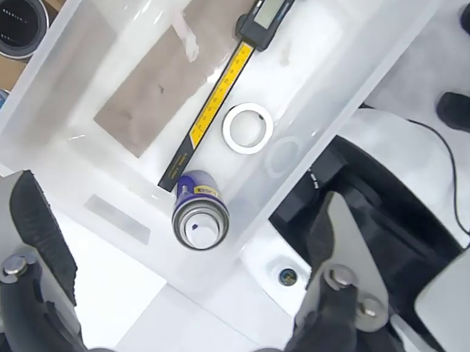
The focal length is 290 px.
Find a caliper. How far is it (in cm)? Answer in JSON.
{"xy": [232, 74], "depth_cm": 27.5}
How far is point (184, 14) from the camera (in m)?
0.268
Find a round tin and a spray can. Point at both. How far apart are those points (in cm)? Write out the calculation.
Round tin: pixel (15, 21), depth ≈ 21.1 cm
Spray can: pixel (200, 215), depth ≈ 20.8 cm
Difference across the image ≈ 20.1 cm
Depth difference = 21.1 - 20.8 = 0.3 cm
Straight-line distance = sqrt(difference across the image^2 + depth difference^2) = sqrt(20.1^2 + 0.3^2) = 20.1 cm
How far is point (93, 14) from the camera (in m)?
0.206
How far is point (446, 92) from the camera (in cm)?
97.5
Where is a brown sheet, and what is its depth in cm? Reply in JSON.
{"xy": [171, 67], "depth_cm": 27.9}
